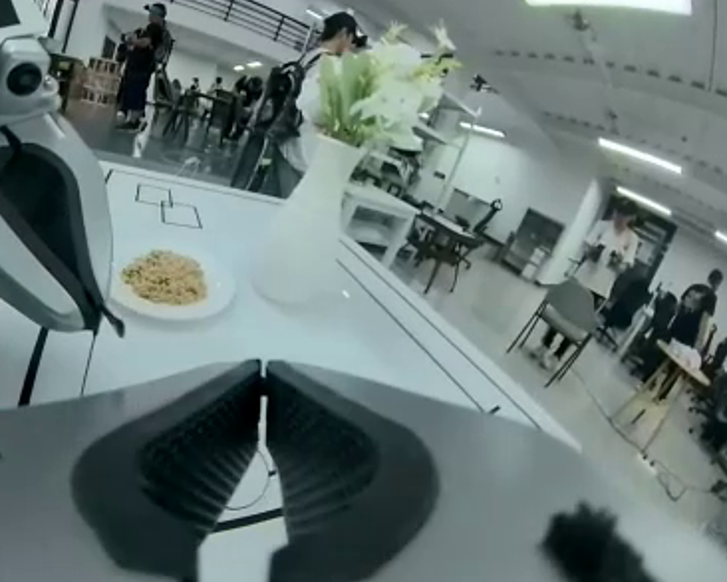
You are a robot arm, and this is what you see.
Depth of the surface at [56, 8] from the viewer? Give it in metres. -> 1.609 metres
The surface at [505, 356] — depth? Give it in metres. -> 2.719 metres
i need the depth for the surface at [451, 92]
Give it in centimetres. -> 344.6 centimetres
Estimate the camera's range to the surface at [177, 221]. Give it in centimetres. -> 40.9 centimetres
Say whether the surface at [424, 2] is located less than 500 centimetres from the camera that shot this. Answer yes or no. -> yes
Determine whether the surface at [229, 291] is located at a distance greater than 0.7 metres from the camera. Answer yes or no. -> no
